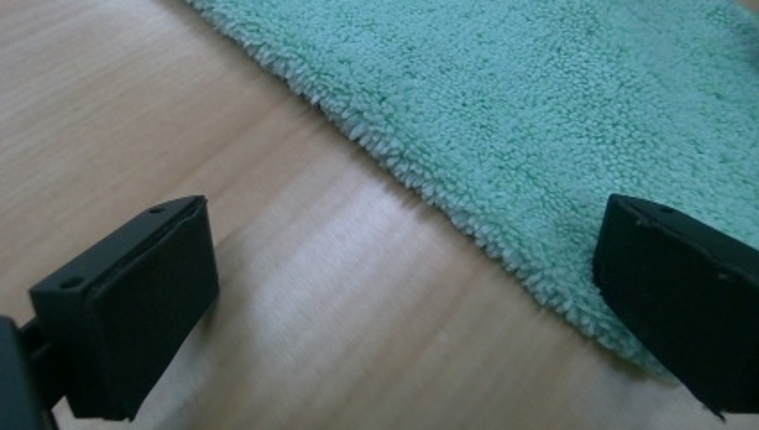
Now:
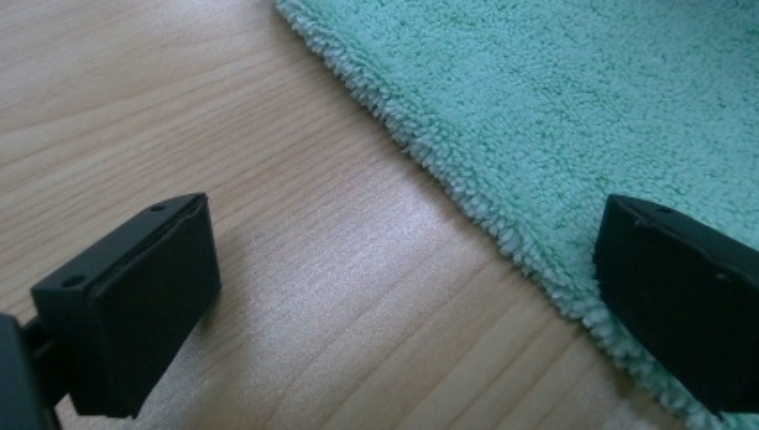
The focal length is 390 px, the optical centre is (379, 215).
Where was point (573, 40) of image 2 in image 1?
out of view
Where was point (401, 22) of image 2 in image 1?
out of view
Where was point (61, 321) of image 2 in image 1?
on the gripper
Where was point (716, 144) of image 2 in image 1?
[503, 18]
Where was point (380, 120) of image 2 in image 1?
[210, 28]
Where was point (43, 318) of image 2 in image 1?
on the gripper
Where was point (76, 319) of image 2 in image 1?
on the gripper
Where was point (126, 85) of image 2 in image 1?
out of view
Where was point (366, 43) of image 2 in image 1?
out of view
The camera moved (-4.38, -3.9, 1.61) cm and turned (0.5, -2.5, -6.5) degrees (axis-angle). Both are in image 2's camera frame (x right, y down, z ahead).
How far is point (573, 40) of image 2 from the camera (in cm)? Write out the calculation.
Same point in image 1: out of view, so can't triangulate
Depth by eye: about 11.5 cm
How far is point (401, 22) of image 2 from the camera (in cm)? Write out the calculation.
Same point in image 1: out of view, so can't triangulate
Depth by eye: about 11.4 cm
